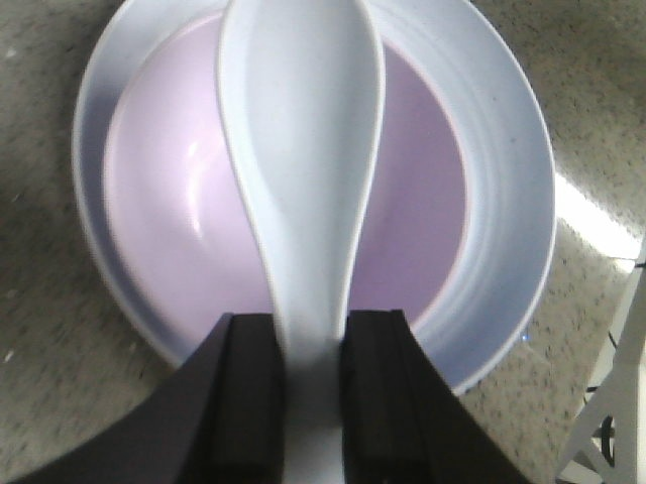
**Depth estimate for the surface at (537, 449), please. A rough figure will do. Write numbers in words.**
twenty-six centimetres

**Depth estimate for the surface at (536, 343), please. A rough figure will do. Write numbers in words.**
twenty-seven centimetres

**Depth estimate for the surface at (306, 196), please. A rough figure will do. Write numbers in words.**
twelve centimetres

**Depth estimate for the surface at (359, 468), please. A rough figure will do. Write numbers in words.**
seven centimetres

**Depth estimate for the surface at (399, 173), please. A rough figure will do. Write numbers in words.**
twenty-three centimetres

**Depth estimate for the surface at (311, 414), please. A rough figure will do. Write numbers in words.**
ten centimetres

**Let me know the depth of the surface at (131, 208). A rough figure will do. Write numbers in words.**
eighteen centimetres

